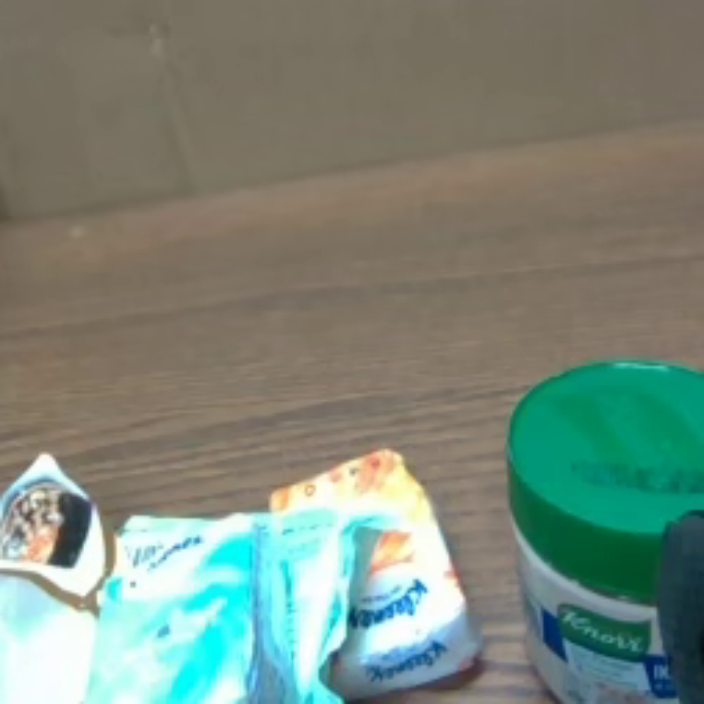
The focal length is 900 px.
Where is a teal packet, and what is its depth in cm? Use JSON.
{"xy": [223, 625], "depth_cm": 22.3}
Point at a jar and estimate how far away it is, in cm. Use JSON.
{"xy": [641, 444], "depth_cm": 22.8}
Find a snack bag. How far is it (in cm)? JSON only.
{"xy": [414, 641], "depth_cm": 26.4}
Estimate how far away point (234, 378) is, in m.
0.440
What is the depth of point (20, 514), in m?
0.330
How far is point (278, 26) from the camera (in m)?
0.601
